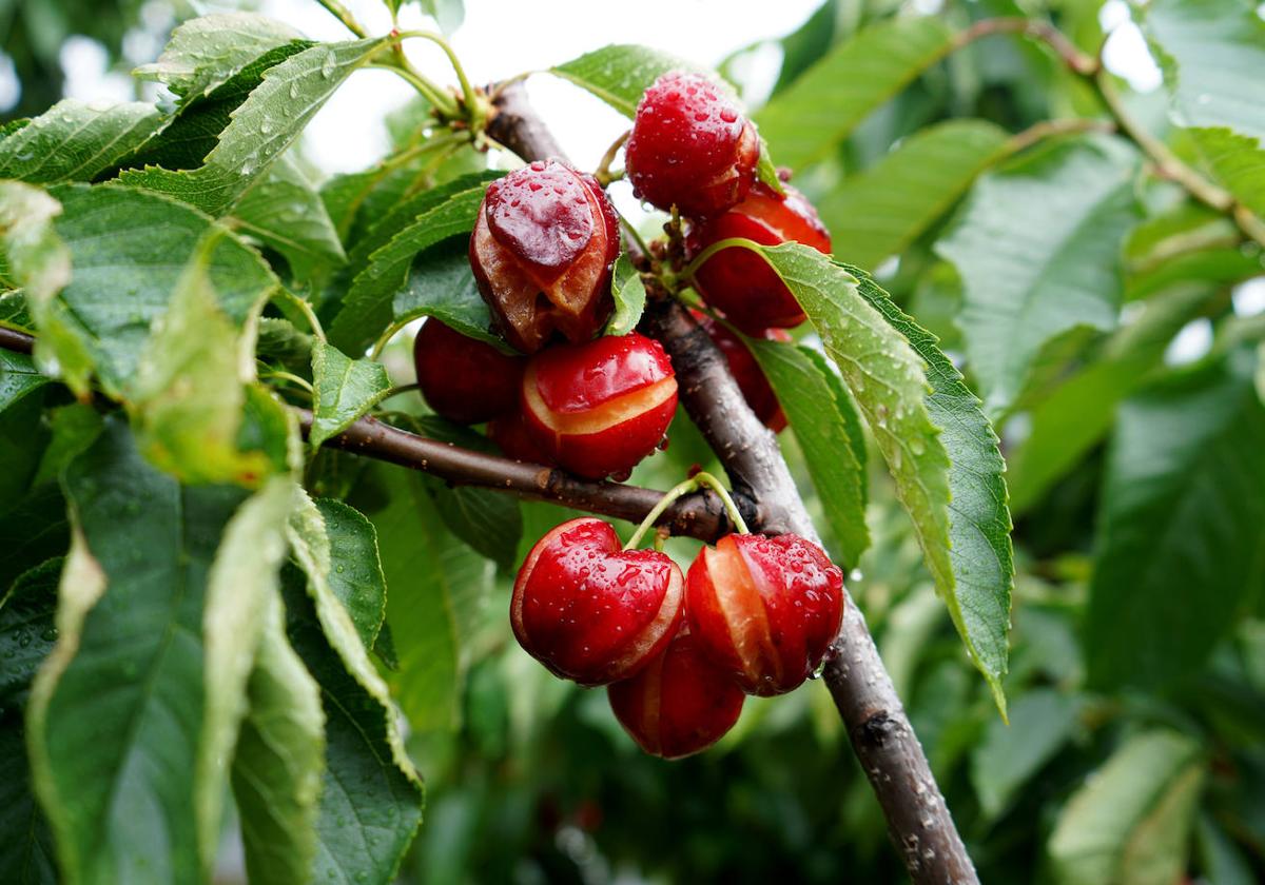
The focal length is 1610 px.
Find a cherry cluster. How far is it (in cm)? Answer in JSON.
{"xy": [631, 411], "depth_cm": 23.2}
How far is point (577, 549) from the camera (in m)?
0.230
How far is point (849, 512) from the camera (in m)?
0.261
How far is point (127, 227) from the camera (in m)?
0.209
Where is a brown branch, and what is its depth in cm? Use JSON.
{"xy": [526, 476], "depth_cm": 23.9}
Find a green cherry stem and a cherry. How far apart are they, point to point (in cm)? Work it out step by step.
Green cherry stem: pixel (681, 493), depth ~ 24.1 cm
Cherry: pixel (545, 254), depth ~ 22.6 cm
Offset across the image ~ 3.9 cm
Depth offset = 24.1 - 22.6 = 1.5 cm
Straight-line distance = sqrt(offset across the image**2 + depth offset**2) = sqrt(3.9**2 + 1.5**2) = 4.2 cm
